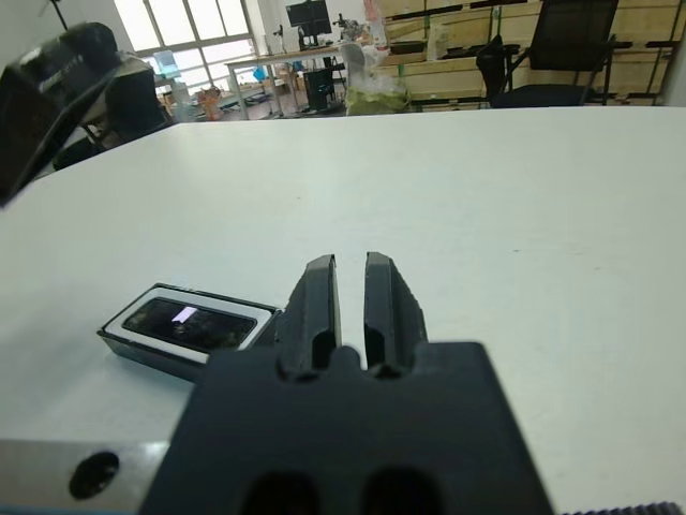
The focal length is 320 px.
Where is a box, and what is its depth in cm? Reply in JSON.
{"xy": [162, 347], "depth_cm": 17.8}
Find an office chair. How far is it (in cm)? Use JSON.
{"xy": [567, 48], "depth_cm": 186.5}
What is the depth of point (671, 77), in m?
1.862
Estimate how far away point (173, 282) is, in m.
0.264
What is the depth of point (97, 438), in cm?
16.0
